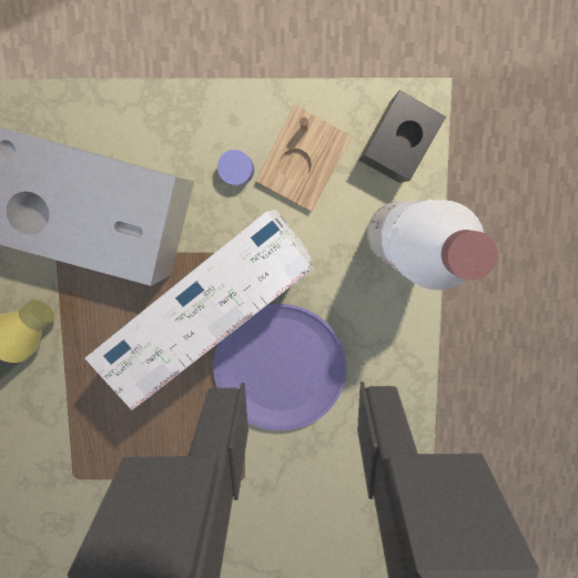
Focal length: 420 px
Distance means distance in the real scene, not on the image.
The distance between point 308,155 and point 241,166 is 0.07 m.
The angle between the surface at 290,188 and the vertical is 90 degrees.
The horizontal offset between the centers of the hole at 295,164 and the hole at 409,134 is 0.11 m.
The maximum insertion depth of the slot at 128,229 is 0.01 m.
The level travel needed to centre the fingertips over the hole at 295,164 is 0.09 m.
